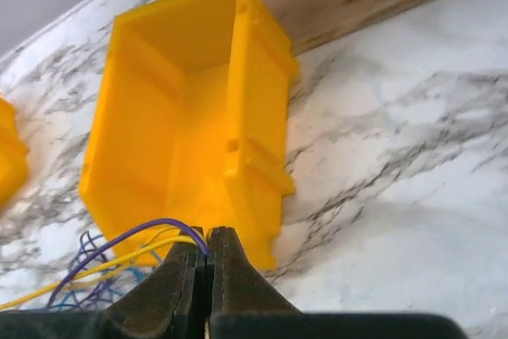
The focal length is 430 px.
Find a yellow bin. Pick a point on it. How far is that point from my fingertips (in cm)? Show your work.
Where the fingertips would meet: at (212, 239), depth ≈ 14.9 cm
Yellow bin: at (187, 139), depth ≈ 34.7 cm
Forward = object depth - fingertip depth = 34.7 - 14.9 = 19.8 cm
Right of the fingertips ≈ -2.8 cm
Down from the fingertips ≈ -5.5 cm
Distance = √(forward² + right² + down²) = √(19.8² + (-2.8)² + (-5.5)²) = 20.7 cm
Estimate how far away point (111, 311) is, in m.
0.078
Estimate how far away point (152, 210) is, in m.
0.321
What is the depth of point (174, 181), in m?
0.338
